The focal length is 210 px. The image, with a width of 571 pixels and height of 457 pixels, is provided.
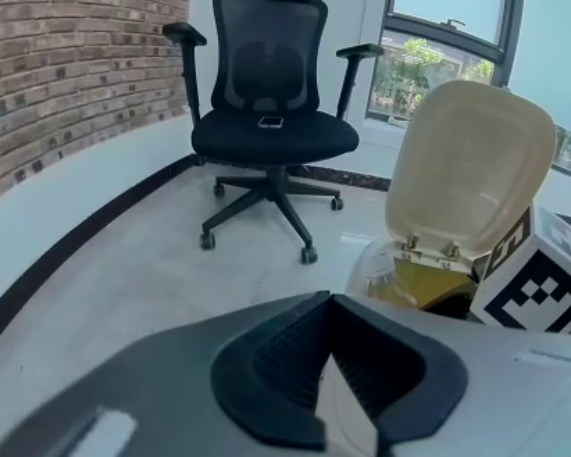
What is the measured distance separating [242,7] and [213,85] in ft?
1.874

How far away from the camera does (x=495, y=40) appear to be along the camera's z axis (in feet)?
1.905

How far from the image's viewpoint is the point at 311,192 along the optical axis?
0.983 metres

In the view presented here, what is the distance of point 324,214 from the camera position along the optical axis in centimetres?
98.8

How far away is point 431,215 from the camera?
0.238 m

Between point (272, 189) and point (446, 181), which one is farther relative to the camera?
point (272, 189)

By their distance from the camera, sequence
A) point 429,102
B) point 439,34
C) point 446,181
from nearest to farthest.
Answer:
point 429,102 → point 446,181 → point 439,34

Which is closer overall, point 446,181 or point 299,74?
point 446,181

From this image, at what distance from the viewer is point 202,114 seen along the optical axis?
4.099ft

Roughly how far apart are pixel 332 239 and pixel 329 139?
42.7cm

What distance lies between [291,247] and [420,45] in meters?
1.421

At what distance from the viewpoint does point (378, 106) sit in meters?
1.157

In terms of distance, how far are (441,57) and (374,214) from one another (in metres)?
1.128

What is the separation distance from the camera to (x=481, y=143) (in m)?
0.153

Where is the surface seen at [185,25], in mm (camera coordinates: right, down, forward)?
(-275, -475, 362)

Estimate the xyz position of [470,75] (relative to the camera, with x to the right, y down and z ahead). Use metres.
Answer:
(1.174, -0.970, 0.805)

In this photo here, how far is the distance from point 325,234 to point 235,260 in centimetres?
37.7

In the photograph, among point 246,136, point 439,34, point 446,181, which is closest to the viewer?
point 446,181

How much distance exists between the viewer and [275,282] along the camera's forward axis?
0.705 metres

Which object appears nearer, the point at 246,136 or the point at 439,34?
the point at 246,136

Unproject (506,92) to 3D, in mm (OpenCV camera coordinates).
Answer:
(208, -124, 105)

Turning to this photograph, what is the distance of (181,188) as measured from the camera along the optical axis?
3.761ft

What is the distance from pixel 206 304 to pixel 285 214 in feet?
1.378
